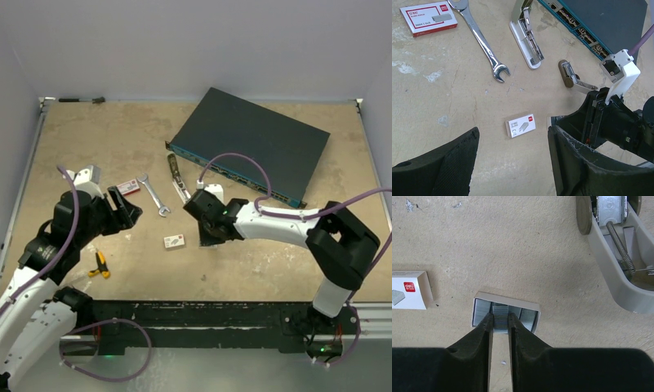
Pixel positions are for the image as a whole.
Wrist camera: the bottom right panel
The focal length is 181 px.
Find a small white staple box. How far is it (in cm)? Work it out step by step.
Location: (392, 290)
Endpoints: (394, 270), (394, 308)
Size in pixels = 308 - 270 = 38 px
Actual size ~ 3.2 cm
Distance from the camera = focal length * actual size / size in pixels = 181 * 3.2 / 38 = 15.2 cm
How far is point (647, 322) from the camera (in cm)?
15.3
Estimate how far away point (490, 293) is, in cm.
15.6
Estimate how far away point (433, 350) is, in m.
0.03
